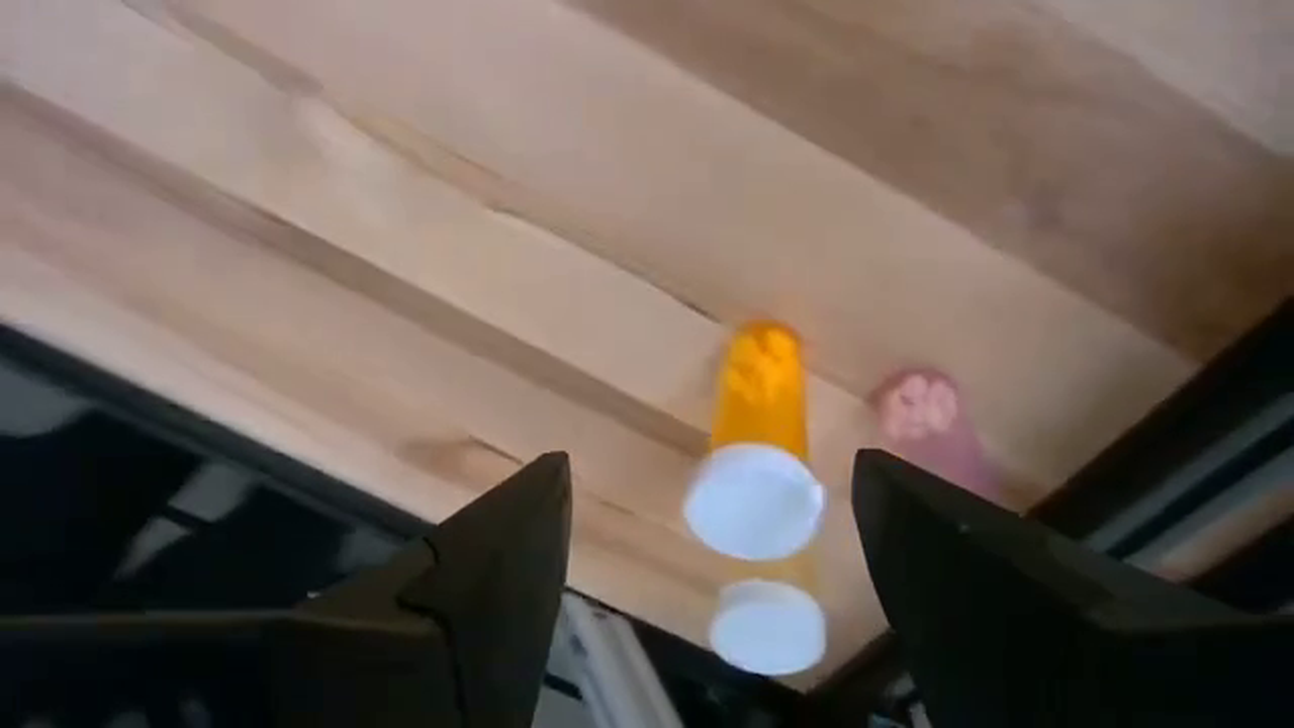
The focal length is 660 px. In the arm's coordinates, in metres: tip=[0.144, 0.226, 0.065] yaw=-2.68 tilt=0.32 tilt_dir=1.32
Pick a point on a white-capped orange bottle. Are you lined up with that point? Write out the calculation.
White-capped orange bottle: pixel (757, 498)
Going straight down, the gripper lands at: (763, 279)
Offset right in the image: about 0.006 m
Offset up in the image: about -0.021 m
Image right, in the arm's axes = (cos(yaw), sin(yaw)) = (cos(-2.68), sin(-2.68)) = (-0.895, -0.445)
Image up, in the arm's axes = (-sin(yaw), cos(yaw)) = (0.445, -0.895)
Move = offset right * image right + offset up * image up = 0.006 * (-0.895, -0.445) + (-0.021) * (0.445, -0.895) = (-0.015, 0.016) m
Target = tip + move = (0.144, 0.226) + (-0.015, 0.016) = (0.129, 0.242) m
Length of the move = sqrt((-0.015)^2 + 0.016^2) = 0.022 m
Lined up (within 0.02 m)? 0.022 >= 0.02, so no
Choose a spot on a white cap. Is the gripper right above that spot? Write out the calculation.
White cap: pixel (771, 619)
Going straight down, the gripper lands at: (763, 279)
Offset right in the image: about 0.013 m
Offset up in the image: about -0.051 m
Image right, in the arm's axes = (cos(yaw), sin(yaw)) = (cos(-2.68), sin(-2.68)) = (-0.895, -0.445)
Image up, in the arm's axes = (-sin(yaw), cos(yaw)) = (0.445, -0.895)
Move = offset right * image right + offset up * image up = 0.013 * (-0.895, -0.445) + (-0.051) * (0.445, -0.895) = (-0.034, 0.040) m
Target = tip + move = (0.144, 0.226) + (-0.034, 0.040) = (0.110, 0.266) m
Length of the move = sqrt((-0.034)^2 + 0.040^2) = 0.052 m
Lined up (within 0.02 m)? 0.052 >= 0.02, so no
